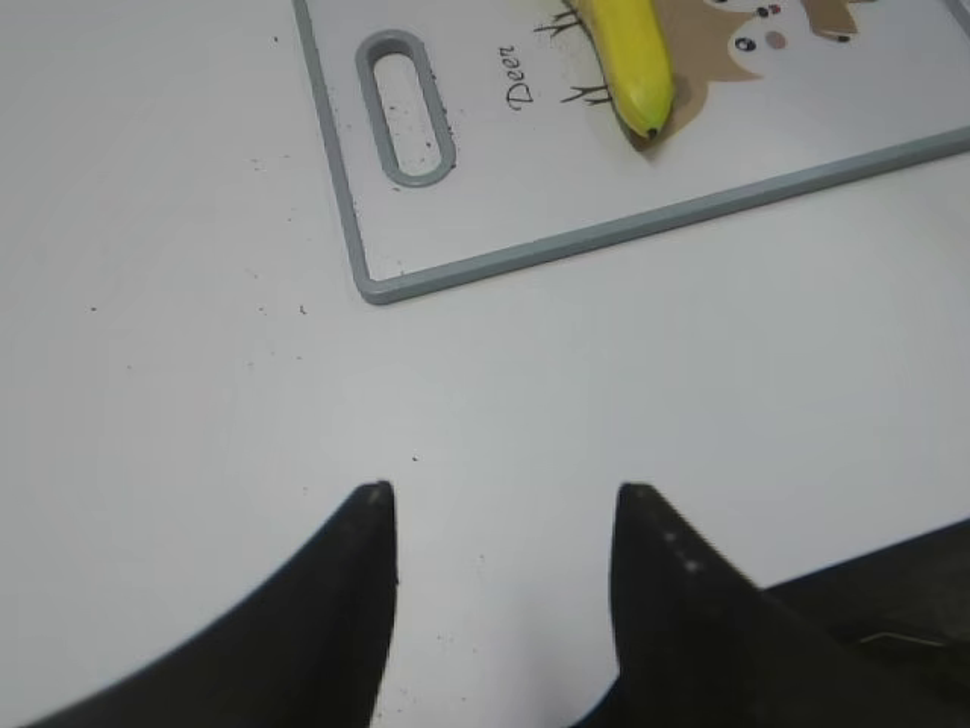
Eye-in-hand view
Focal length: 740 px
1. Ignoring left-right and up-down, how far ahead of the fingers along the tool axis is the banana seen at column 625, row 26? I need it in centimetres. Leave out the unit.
31.7
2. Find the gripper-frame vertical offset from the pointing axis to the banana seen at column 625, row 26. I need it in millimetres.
up: 90
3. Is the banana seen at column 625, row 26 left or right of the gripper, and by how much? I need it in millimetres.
right: 65
